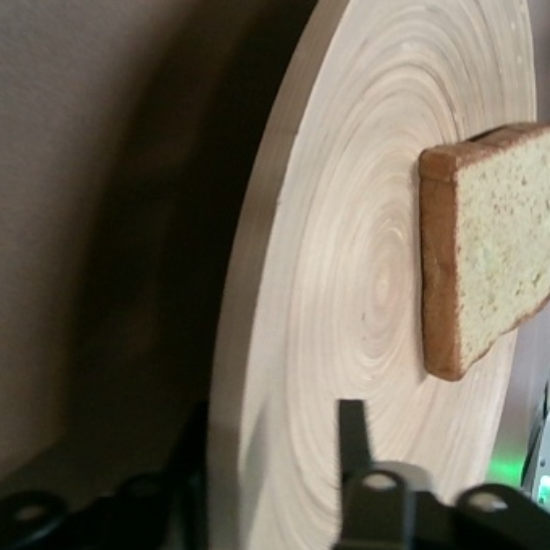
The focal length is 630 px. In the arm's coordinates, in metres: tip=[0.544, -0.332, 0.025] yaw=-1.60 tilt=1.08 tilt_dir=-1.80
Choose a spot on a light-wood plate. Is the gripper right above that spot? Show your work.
Light-wood plate: at (411, 62)
Where the gripper would land: (277, 435)
Error right in the picture ≈ 0.110 m
Error up in the picture ≈ 0.090 m
Picture right, in the arm's axes = (cos(yaw), sin(yaw)) = (cos(-1.60), sin(-1.60)) = (-0.029, -1.000)
Picture up, in the arm's axes = (-sin(yaw), cos(yaw)) = (1.000, -0.029)
Move = error right × picture right + error up × picture up = 0.110 × (-0.029, -1.000) + 0.090 × (1.000, -0.029) = (0.087, -0.113) m
Goal = tip + move = (0.544, -0.332) + (0.087, -0.113) = (0.631, -0.445) m
Distance to move = √(0.087² + (-0.113)²) = 0.143 m
Lined up (within 0.02 m)? 0.143 ≥ 0.02, so no
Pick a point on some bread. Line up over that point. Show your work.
Bread: at (502, 193)
Where the gripper would land: (277, 435)
Error right in the picture ≈ 0.182 m
Error up in the picture ≈ 0.023 m
Picture right, in the arm's axes = (cos(yaw), sin(yaw)) = (cos(-1.60), sin(-1.60)) = (-0.029, -1.000)
Picture up, in the arm's axes = (-sin(yaw), cos(yaw)) = (1.000, -0.029)
Move = error right × picture right + error up × picture up = 0.182 × (-0.029, -1.000) + 0.023 × (1.000, -0.029) = (0.018, -0.183) m
Goal = tip + move = (0.544, -0.332) + (0.018, -0.183) = (0.562, -0.515) m
Distance to move = √(0.018² + (-0.183)²) = 0.184 m
Lined up before the move (within 0.02 m)? 0.184 ≥ 0.02, so no
